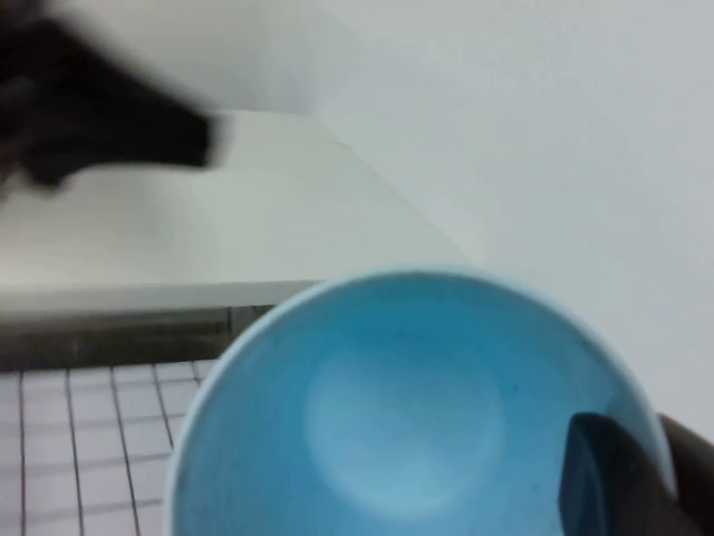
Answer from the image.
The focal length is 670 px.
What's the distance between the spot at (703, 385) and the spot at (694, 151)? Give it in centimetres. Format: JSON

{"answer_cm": 18.3}

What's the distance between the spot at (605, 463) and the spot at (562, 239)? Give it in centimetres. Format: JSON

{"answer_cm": 60.2}

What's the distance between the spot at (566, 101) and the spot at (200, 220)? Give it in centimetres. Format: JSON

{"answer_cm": 44.2}

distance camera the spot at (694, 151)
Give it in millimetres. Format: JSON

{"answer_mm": 529}

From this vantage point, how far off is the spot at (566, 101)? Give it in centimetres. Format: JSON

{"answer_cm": 65.0}

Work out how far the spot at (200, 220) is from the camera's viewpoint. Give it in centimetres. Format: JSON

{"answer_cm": 83.1}

